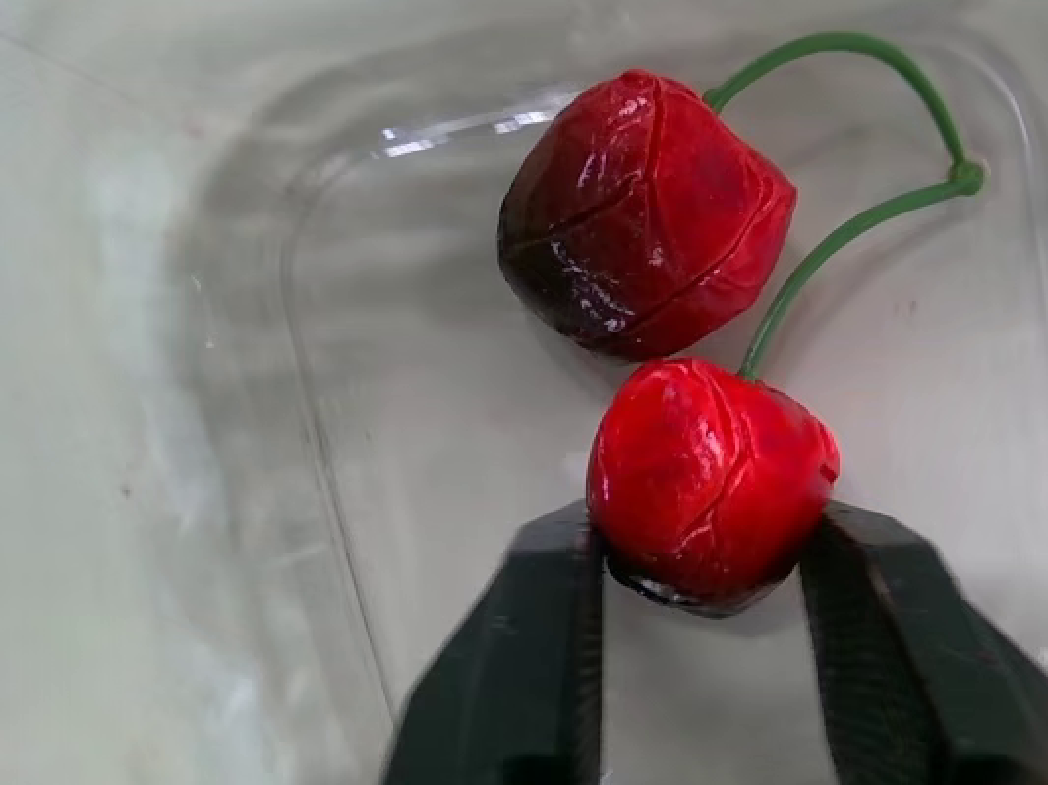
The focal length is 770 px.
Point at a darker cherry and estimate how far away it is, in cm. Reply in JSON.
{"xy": [641, 211], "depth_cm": 8.4}
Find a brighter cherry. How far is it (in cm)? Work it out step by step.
Location: (714, 475)
Endpoints: (656, 600), (748, 380)
Size in the image = √((748 − 656)² + (600 − 380)²) = 238 px
Actual size ≈ 2.7 cm
Depth = focal length × actual size / size in the image = 770 × 2.7 / 238 = 8.7 cm
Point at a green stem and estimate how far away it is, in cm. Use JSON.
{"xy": [852, 227], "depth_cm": 10.3}
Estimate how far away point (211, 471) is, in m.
0.111
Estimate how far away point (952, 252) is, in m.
0.104
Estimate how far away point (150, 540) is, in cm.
11.2
